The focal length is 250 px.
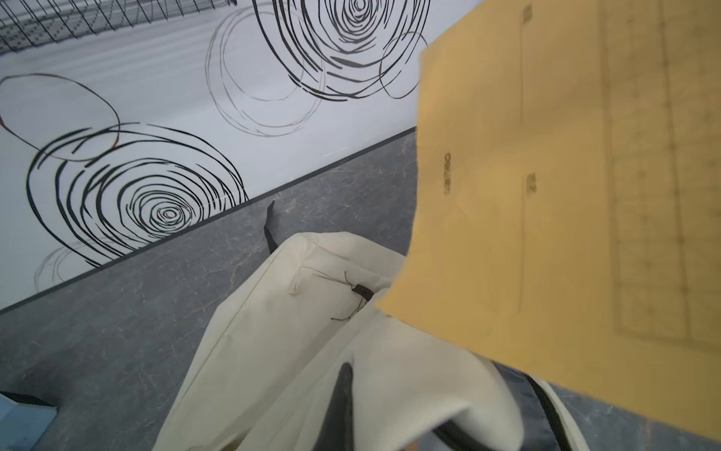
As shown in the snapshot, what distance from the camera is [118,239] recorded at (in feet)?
1.58

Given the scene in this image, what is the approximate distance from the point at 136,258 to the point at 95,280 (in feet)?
0.23

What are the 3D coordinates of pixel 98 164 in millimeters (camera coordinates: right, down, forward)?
(-418, -97, 406)

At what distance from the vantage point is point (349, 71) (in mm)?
492

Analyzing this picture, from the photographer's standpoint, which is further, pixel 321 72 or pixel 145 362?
pixel 321 72

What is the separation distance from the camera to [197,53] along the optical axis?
1.242ft

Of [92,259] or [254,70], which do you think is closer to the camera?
[254,70]

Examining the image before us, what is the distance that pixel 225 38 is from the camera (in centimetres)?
38.1

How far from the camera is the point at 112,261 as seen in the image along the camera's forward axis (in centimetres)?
48.9

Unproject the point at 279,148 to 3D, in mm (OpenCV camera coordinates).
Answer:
(-163, -155, 522)

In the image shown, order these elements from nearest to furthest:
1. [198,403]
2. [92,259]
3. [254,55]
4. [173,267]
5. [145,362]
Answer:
[198,403] < [145,362] < [254,55] < [173,267] < [92,259]

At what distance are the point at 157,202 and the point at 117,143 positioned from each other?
0.11 meters

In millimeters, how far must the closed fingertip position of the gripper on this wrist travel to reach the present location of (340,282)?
249

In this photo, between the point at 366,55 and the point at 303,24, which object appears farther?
the point at 366,55

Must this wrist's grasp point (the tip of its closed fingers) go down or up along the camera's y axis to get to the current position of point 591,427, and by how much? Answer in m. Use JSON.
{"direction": "down", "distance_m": 0.139}

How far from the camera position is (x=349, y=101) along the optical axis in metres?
0.53

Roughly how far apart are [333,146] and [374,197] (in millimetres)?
171

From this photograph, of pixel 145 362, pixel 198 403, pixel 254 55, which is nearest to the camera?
pixel 198 403

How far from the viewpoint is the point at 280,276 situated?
34.5cm

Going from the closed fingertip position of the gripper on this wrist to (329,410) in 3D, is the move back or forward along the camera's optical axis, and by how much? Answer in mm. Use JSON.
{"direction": "back", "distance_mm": 26}

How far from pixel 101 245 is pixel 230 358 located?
39.2 centimetres

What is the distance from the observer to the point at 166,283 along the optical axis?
42.2 centimetres

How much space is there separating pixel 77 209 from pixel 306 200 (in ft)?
1.26

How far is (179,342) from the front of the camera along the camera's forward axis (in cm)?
35.8

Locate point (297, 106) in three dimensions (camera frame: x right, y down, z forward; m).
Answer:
(-0.117, -0.220, 0.488)

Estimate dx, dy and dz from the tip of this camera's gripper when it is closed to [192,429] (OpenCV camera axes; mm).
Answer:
(-176, 150, 172)

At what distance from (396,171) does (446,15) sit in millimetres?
311
